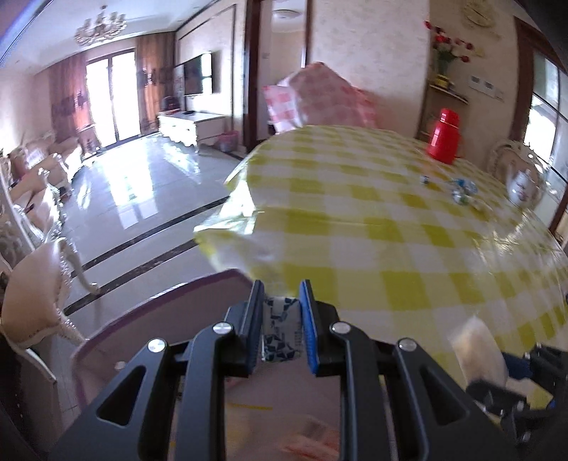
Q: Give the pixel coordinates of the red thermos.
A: (444, 136)
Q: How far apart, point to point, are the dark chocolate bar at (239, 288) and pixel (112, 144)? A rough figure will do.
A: no dark chocolate bar in this image
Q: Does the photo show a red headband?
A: no
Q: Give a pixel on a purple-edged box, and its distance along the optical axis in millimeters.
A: (149, 308), 203 mm
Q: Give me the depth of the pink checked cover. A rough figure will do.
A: 1156 mm
